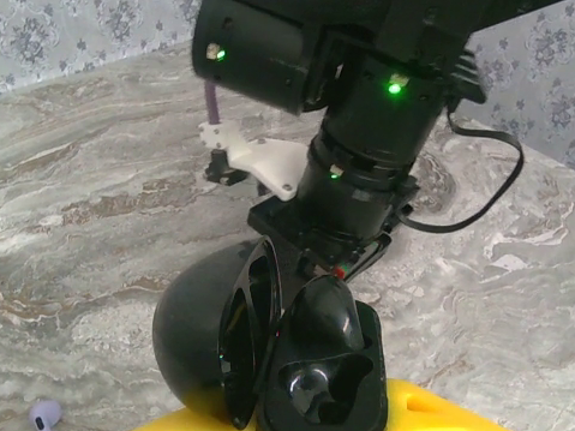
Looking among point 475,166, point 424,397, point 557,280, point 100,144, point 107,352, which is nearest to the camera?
point 424,397

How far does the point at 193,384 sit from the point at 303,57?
185 mm

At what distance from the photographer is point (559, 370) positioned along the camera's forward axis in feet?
1.136

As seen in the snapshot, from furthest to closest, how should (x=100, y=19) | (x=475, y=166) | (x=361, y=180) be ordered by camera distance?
1. (x=100, y=19)
2. (x=475, y=166)
3. (x=361, y=180)

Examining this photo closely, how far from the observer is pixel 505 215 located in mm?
481

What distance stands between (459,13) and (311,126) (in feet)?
1.253

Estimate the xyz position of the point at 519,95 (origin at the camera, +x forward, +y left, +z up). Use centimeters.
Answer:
(65.1, -32.6, 16.9)

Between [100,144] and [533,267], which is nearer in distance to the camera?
[533,267]

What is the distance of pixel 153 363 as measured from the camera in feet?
1.022

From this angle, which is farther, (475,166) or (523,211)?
(475,166)

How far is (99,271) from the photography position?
1.184ft

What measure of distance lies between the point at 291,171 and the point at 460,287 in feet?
0.641

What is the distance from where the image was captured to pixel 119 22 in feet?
2.013

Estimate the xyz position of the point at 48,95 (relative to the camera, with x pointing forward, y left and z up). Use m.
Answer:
(0.527, 0.258, 0.130)

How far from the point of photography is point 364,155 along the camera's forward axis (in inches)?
9.43

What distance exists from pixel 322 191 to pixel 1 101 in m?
0.413

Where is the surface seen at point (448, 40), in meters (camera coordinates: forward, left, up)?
(0.184, -0.063, 0.069)

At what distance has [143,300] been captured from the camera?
0.346 m

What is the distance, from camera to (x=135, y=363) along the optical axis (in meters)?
0.310

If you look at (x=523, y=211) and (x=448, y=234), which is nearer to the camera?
(x=448, y=234)

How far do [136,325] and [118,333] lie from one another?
0.012 m

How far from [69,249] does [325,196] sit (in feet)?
0.737

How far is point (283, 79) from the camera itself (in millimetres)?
228
